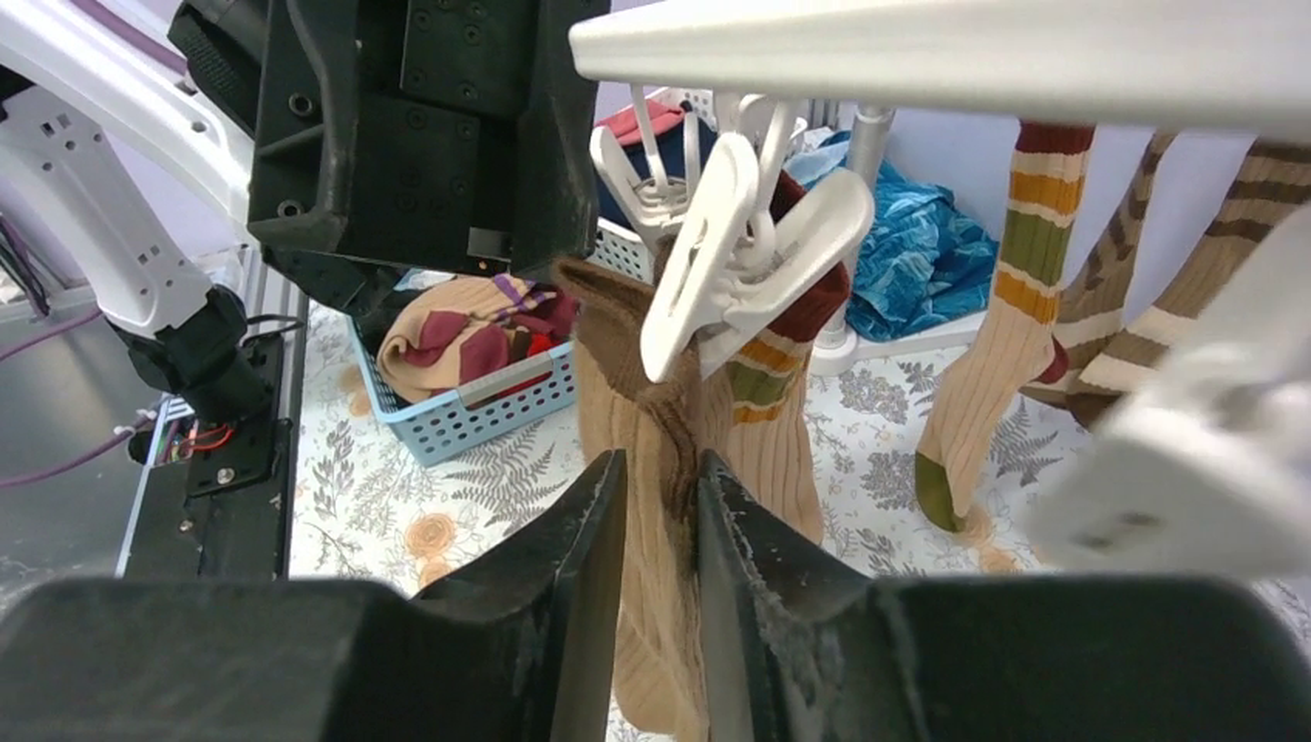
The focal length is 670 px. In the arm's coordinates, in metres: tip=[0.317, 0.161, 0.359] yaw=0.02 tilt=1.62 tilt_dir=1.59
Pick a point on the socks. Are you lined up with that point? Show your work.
Socks: at (665, 433)
Going straight down, the gripper lands at: (658, 460)
Offset right in the image ≈ 0.003 m
Offset up in the image ≈ 0.001 m
Image right, in the arm's axes = (cos(yaw), sin(yaw)) = (cos(0.02), sin(0.02)) = (1.000, 0.020)
Image up, in the arm's axes = (-sin(yaw), cos(yaw)) = (-0.020, 1.000)
Move = offset right * image right + offset up * image up = 0.003 * (1.000, 0.020) + 0.001 * (-0.020, 1.000) = (0.003, 0.001) m
Goal = tip + move = (0.317, 0.161) + (0.003, 0.001) = (0.320, 0.162) m
Length of the move = sqrt(0.003^2 + 0.001^2) = 0.003 m
Lined up (within 0.02 m)? 0.003 < 0.02, so yes
